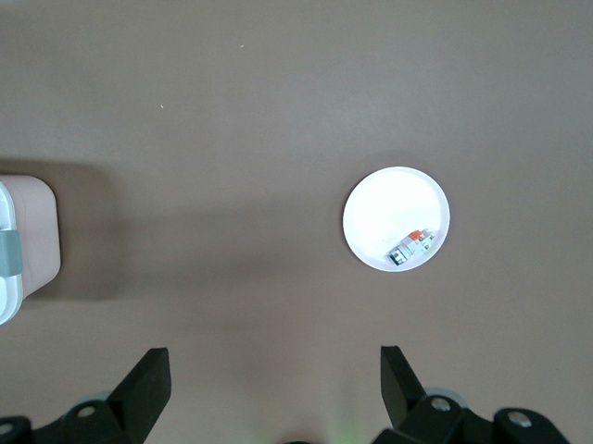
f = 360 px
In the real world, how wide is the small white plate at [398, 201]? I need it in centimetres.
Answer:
18.5
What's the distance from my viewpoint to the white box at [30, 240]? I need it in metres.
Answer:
0.541
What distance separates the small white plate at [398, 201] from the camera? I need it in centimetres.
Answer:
62.3
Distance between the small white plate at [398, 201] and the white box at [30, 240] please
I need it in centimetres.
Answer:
59.3
